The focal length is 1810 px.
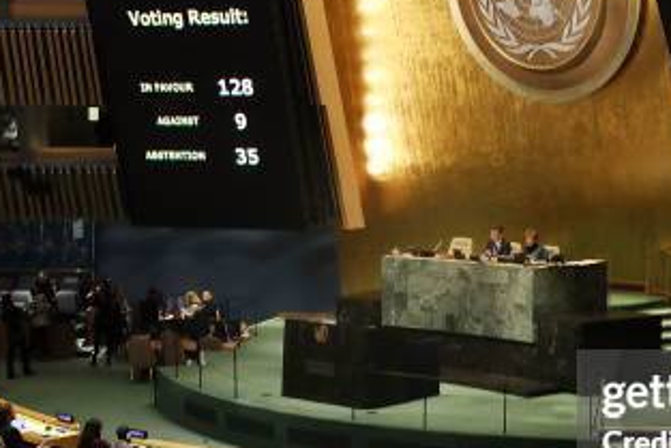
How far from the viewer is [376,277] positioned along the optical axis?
26056 mm

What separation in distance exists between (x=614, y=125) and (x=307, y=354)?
5088mm

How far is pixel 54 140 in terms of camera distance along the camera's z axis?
93.0ft

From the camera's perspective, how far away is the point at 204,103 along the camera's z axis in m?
22.8

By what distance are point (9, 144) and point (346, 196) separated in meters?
6.53

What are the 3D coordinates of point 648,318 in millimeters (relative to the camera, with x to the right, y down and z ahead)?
(3559, 1072, 20379)

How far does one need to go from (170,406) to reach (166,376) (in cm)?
55

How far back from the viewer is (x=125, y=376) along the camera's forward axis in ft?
87.0

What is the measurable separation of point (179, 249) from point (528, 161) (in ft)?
29.7

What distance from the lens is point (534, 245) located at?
2158 centimetres

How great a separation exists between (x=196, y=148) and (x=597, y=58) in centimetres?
522

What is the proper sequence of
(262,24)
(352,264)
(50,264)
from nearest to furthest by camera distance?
(262,24) < (352,264) < (50,264)

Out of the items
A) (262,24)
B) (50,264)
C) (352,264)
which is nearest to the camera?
(262,24)

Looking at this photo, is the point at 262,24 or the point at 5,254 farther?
the point at 5,254

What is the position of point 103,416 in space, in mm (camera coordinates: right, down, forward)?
(-2967, 2479, 23406)

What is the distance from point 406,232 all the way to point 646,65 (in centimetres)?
464

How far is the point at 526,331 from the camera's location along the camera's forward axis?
2103 cm

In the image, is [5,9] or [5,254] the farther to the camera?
[5,254]

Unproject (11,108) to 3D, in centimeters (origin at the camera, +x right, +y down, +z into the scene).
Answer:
(-478, -171, 2719)

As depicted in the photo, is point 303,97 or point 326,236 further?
point 326,236

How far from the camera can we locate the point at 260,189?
22.9 meters

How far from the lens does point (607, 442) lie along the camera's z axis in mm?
18119

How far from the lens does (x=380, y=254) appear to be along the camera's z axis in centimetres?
2575
